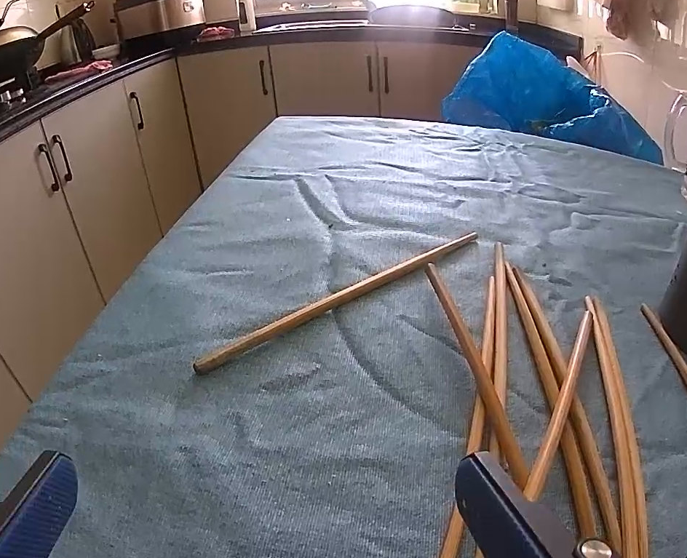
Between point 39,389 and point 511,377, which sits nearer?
point 511,377

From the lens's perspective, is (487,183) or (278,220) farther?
(487,183)

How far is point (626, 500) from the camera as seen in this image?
161mm

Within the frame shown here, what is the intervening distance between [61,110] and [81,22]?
85.4 cm

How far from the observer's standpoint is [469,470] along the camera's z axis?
0.102 metres

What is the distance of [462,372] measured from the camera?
0.777 ft

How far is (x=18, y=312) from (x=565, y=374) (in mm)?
1033

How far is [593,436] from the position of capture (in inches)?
7.87

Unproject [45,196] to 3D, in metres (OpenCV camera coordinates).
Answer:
(-0.693, -0.216, 0.879)

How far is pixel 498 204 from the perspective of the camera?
405 millimetres

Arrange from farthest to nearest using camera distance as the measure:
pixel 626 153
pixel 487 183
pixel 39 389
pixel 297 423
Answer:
1. pixel 39 389
2. pixel 626 153
3. pixel 487 183
4. pixel 297 423

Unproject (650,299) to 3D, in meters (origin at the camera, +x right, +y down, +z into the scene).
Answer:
(0.247, 0.008, 0.295)

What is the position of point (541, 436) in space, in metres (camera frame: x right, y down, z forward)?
(0.104, 0.076, 0.202)

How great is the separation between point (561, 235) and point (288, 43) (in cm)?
132.9

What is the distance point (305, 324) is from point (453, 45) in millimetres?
1401

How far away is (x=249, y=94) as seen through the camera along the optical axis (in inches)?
59.38

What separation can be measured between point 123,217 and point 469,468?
134.9 centimetres

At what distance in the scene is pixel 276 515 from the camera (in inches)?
6.53

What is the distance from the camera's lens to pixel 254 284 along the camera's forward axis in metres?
0.297

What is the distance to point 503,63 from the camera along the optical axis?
76.1cm

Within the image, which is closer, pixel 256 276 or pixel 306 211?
pixel 256 276

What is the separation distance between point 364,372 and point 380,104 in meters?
1.415

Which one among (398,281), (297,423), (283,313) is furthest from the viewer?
(398,281)
